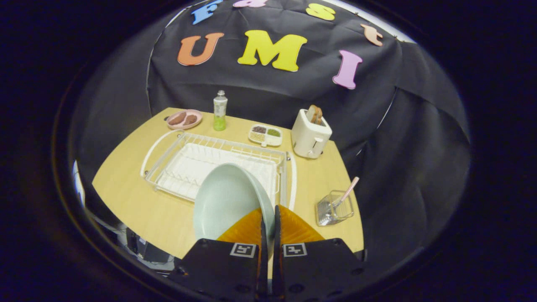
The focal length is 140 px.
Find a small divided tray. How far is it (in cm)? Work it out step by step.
Position in the image: (265, 135)
Endpoints: (249, 132), (282, 140)
Size in pixels = √((282 - 249)² + (140 - 132)²) = 34 px
Real size ≈ 17.2 cm
Distance from the camera = focal length · real size / size in pixels = 140 · 17.2 / 34 = 70.8 cm
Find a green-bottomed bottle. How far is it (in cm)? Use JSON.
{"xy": [220, 110], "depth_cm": 54.0}
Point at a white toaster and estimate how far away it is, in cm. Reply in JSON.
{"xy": [310, 134], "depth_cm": 52.7}
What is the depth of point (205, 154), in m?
0.466
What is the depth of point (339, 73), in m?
0.586
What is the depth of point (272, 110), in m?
0.787
